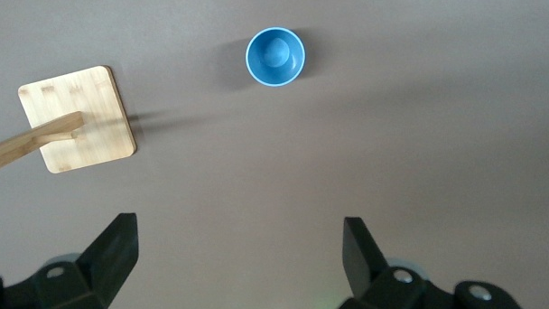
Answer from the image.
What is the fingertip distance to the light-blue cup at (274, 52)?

approximately 42.9 centimeters

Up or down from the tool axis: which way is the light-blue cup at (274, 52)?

up

